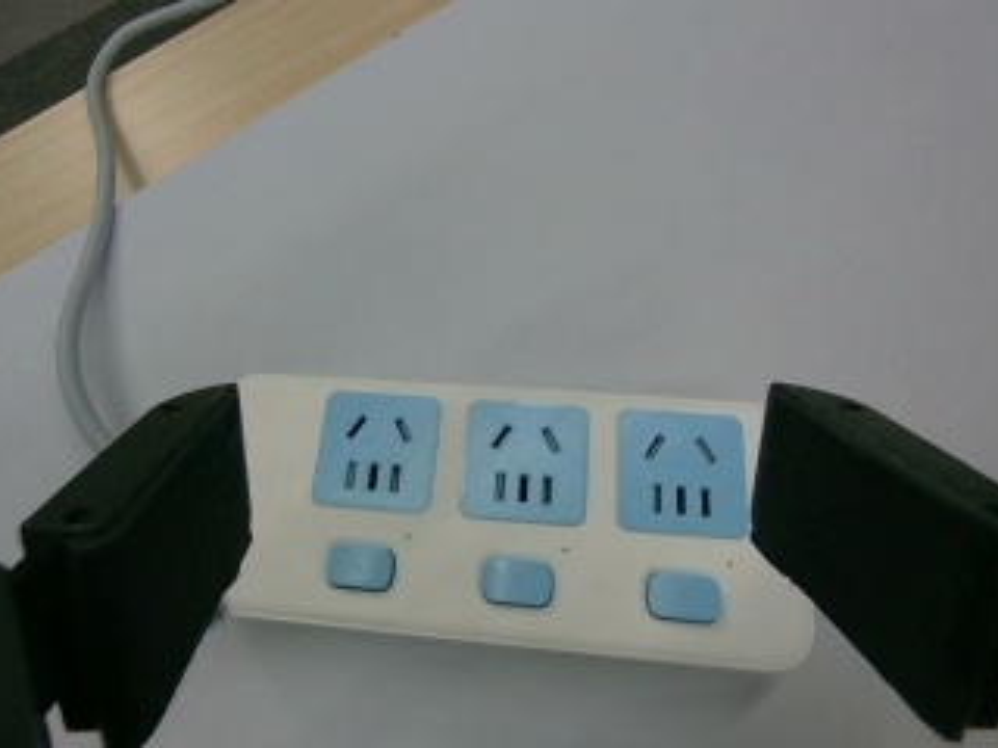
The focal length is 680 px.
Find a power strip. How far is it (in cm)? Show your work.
Pixel: (519, 518)
Edges: (518, 642), (534, 390)
Apparent size = √((534 - 518)² + (642 - 390)²) = 253 px
Real size ≈ 6.8 cm
Distance from the camera = focal length · real size / apparent size = 680 · 6.8 / 253 = 18.3 cm
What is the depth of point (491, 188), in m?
0.26
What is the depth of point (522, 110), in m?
0.28
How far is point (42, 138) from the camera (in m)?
0.33
